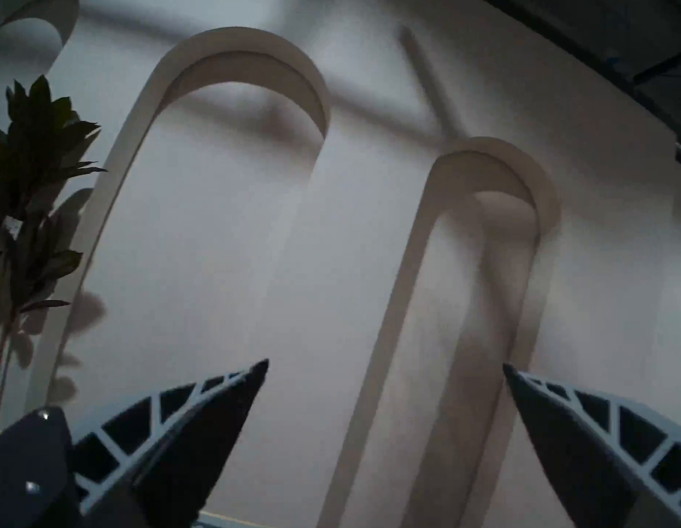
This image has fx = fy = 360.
1. please estimate depth for the spot at pixel [430, 105]
Give it in meters.
1.68 m.
2. How much is the distance from the spot at pixel [570, 28] to the spot at pixel [322, 162], in meters?
1.90 m.
3. Give me the depth of the spot at pixel [554, 311]. Give it in meters.
1.66 m.
4. Who is nearer to the camera, the spot at pixel [570, 28] or the spot at pixel [63, 245]?
The spot at pixel [63, 245].
5. From this vantage point, how far off is the spot at pixel [530, 230], in meters?
1.90 m.
